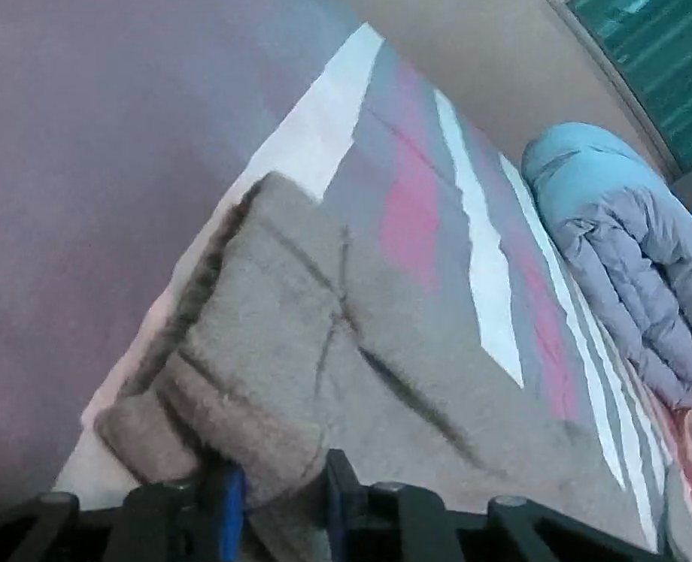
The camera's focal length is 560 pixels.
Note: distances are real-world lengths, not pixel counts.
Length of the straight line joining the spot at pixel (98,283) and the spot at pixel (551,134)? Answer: 120.0 centimetres.
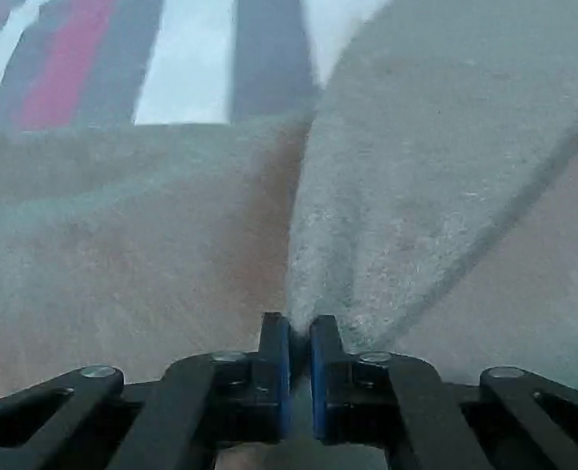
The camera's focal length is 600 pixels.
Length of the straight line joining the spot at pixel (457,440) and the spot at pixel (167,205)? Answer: 16.5 centimetres.
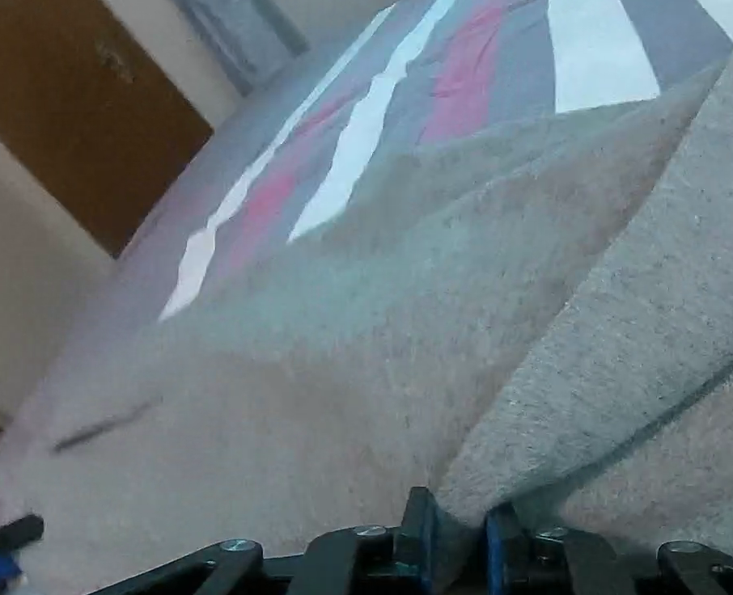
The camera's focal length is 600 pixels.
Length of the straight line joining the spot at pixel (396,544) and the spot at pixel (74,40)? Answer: 216.3 centimetres.
